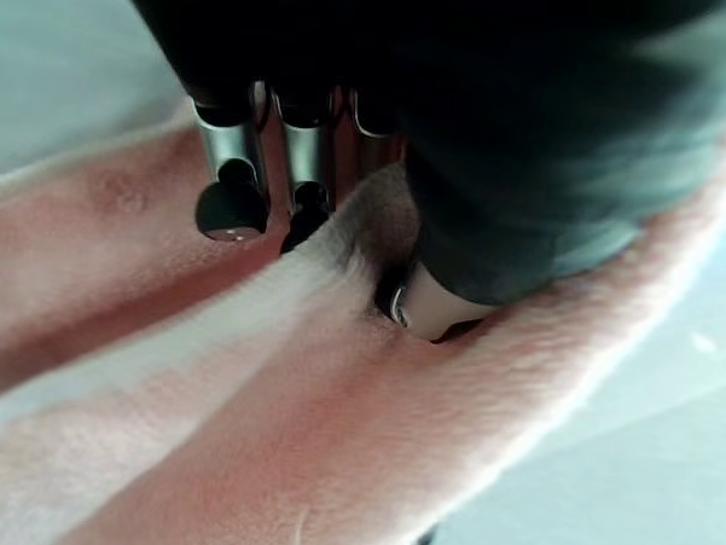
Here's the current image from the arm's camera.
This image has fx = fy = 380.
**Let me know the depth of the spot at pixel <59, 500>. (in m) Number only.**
0.131

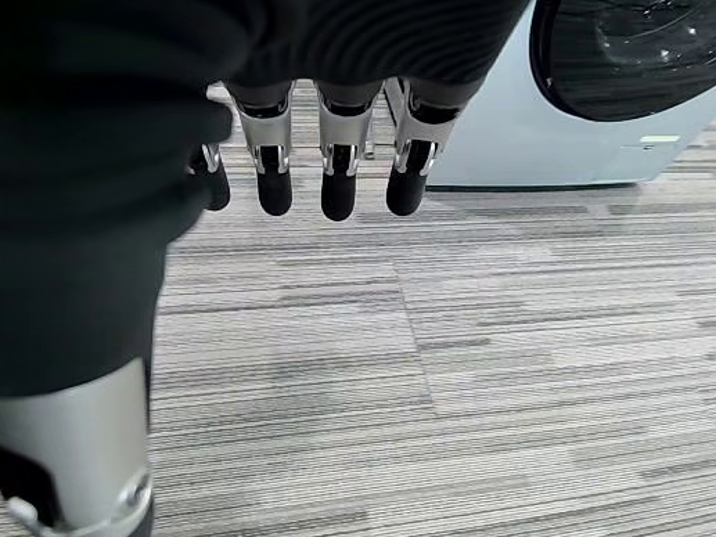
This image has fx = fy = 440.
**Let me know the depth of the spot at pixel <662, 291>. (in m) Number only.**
0.910

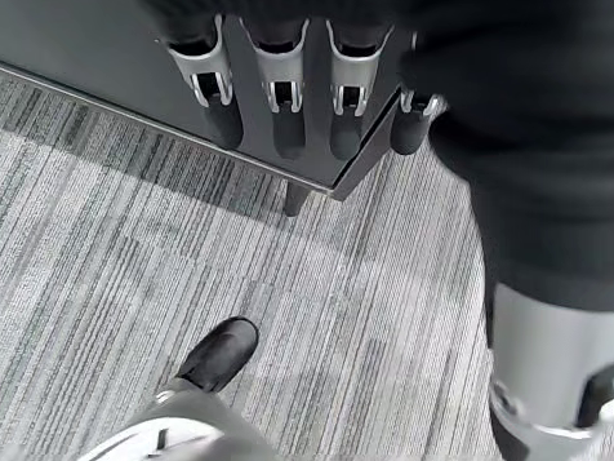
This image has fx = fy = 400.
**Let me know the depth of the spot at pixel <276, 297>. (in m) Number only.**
0.615

